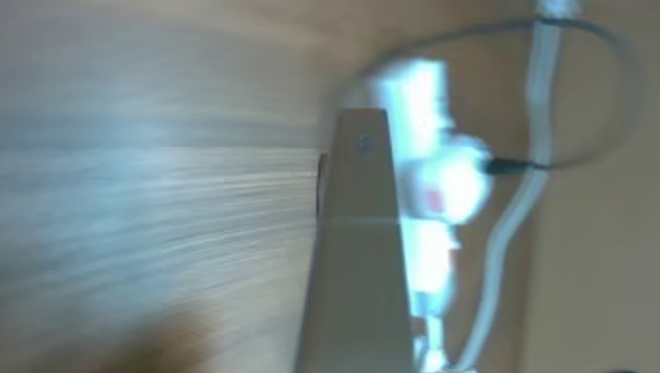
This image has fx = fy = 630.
> I need to know: is pixel (442, 356) nearer the camera than pixel (64, 315) is? Reply YES or NO.
NO
> Depth of pixel (114, 58) from the viewer? A rough figure will do.
about 24 centimetres
> Pixel (278, 35) to pixel (442, 356), how far? A rough figure will do.
about 39 centimetres
> Estimate how far from the lens pixel (286, 275) is. A rough figure will do.
about 35 centimetres
> Work out how much farther pixel (628, 114) lies from the camera than pixel (400, 128) does. A rough figure will do.
about 44 centimetres
> I'm wondering how far pixel (628, 114) is from pixel (400, 128). A rough figure will do.
about 58 centimetres
> please estimate depth for pixel (278, 35)
A rough figure will do.
about 33 centimetres
